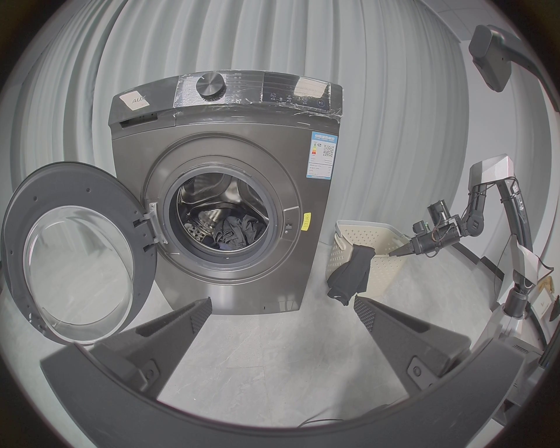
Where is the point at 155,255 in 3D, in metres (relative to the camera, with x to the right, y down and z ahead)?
(-0.358, 0.090, 0.359)

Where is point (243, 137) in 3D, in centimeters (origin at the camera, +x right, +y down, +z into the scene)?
(-7.7, -18.9, 29.7)

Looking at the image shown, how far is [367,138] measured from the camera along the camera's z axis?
2.748 ft

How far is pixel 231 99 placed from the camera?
0.247 meters

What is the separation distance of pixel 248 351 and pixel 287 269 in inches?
14.84

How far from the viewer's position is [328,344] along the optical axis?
0.517 m

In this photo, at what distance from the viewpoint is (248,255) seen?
0.484m

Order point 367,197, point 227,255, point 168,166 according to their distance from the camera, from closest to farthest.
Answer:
point 168,166, point 227,255, point 367,197

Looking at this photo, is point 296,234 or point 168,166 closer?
point 168,166

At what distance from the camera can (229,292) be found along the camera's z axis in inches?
20.43

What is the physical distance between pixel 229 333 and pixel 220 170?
62.5cm

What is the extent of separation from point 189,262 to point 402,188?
59.03 inches

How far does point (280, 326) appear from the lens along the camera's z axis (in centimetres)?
59.0

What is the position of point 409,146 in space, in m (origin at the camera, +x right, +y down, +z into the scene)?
(1.013, -0.604, 0.864)

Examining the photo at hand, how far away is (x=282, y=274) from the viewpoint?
505mm

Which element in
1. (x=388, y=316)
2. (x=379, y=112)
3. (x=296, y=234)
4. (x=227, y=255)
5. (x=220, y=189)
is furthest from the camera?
(x=379, y=112)

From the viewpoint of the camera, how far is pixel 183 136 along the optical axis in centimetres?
27.3

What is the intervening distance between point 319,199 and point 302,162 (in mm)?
109

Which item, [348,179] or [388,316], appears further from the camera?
[348,179]

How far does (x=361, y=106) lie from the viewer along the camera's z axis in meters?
0.693

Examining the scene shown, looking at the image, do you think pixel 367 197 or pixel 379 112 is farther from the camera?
pixel 367 197

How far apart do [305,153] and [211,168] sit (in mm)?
219

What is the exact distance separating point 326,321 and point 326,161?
2.208ft
